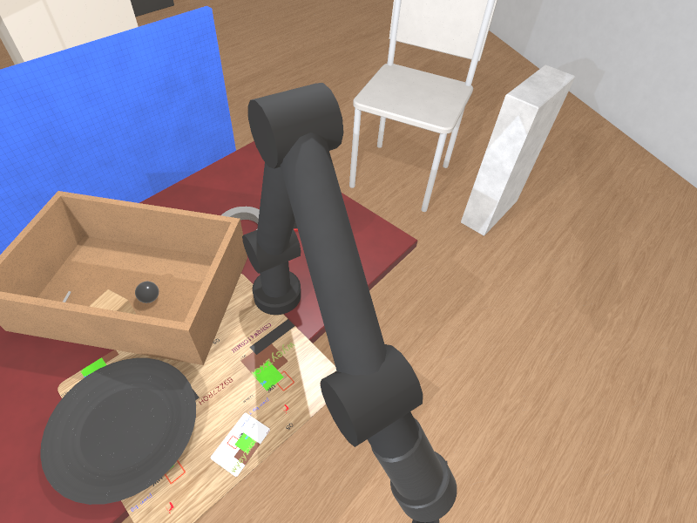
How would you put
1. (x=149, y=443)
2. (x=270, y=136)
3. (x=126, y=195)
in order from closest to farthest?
(x=270, y=136) → (x=149, y=443) → (x=126, y=195)

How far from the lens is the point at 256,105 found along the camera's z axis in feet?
1.44

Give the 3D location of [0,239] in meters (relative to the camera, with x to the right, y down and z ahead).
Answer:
(-0.778, -0.050, 0.970)

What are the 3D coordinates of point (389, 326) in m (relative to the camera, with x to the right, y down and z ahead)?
(0.159, 0.249, 1.664)

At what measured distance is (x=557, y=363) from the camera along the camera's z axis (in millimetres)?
1602

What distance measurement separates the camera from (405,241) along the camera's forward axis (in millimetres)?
1011

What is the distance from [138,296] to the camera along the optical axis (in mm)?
831

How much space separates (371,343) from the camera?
429 mm

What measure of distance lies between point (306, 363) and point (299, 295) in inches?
5.47

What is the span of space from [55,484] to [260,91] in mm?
2508

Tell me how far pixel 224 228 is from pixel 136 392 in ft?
1.10

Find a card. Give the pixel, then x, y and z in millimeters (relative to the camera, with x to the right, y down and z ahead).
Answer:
(240, 444), at (-175, 295, 699)

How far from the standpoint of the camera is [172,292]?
0.88 metres

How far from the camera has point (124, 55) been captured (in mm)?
961

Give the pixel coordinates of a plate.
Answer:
[118,431]

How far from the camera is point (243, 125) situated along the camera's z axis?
8.085 feet

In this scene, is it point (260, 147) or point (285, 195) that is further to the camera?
point (285, 195)

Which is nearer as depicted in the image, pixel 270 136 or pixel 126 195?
pixel 270 136

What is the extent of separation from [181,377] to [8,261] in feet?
1.24

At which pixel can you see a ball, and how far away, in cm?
(146,292), 83.0 cm
